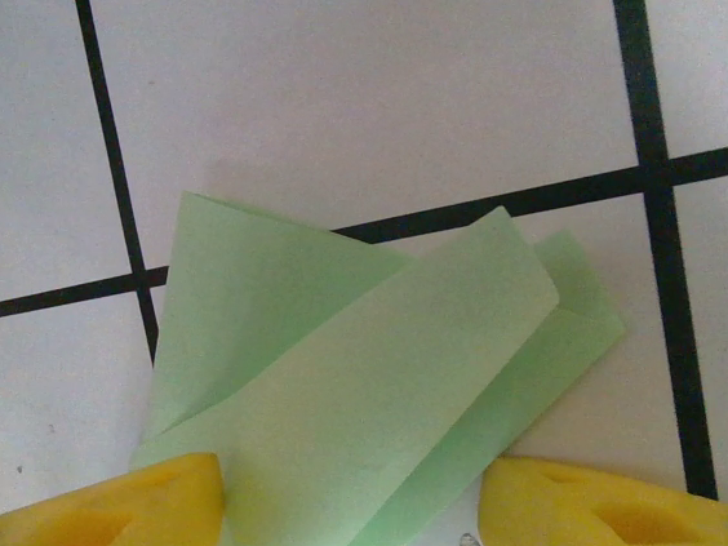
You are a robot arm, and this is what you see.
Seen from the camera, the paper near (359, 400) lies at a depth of 3.4 inches.
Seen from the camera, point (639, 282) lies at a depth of 3.0 inches.
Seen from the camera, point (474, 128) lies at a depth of 3.2 inches.
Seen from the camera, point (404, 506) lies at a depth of 3.6 inches.
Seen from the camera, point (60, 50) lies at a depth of 4.2 inches.
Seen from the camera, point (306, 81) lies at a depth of 3.6 inches.
